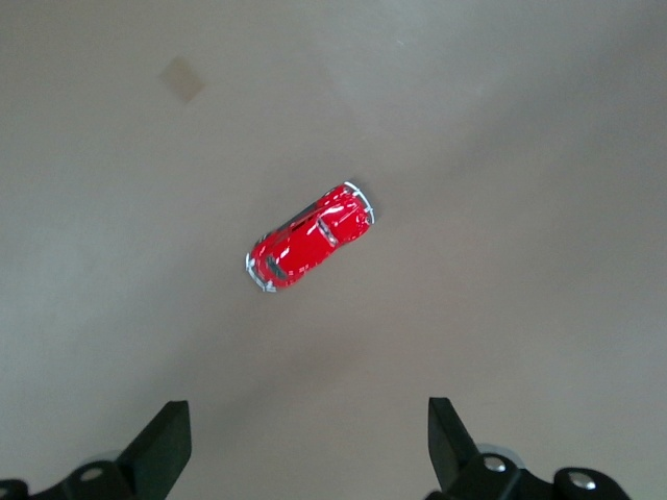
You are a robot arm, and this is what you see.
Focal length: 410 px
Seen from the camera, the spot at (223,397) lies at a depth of 38.4cm.
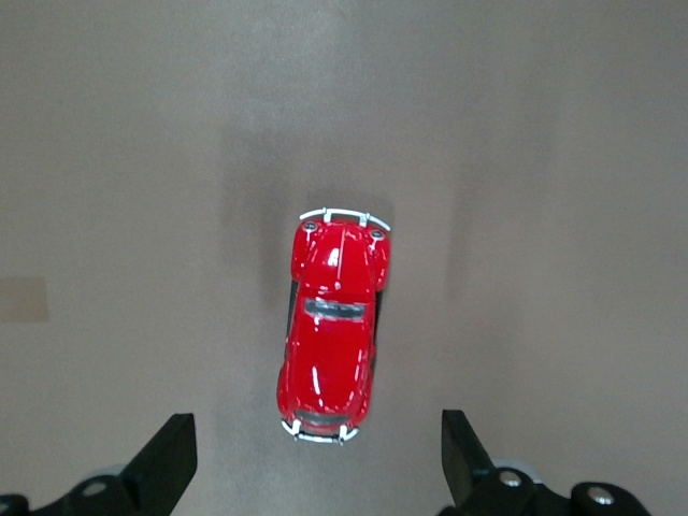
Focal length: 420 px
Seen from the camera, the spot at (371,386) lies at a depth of 21.5cm.
